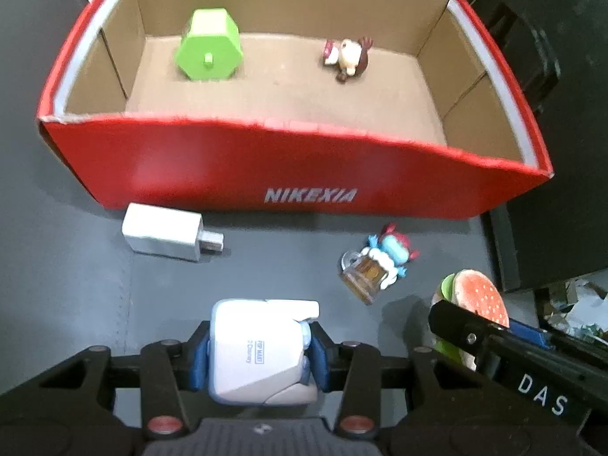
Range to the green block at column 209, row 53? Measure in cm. 24.4 cm
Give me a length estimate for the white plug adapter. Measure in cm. 6.4 cm
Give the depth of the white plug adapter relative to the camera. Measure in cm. 19.5 cm
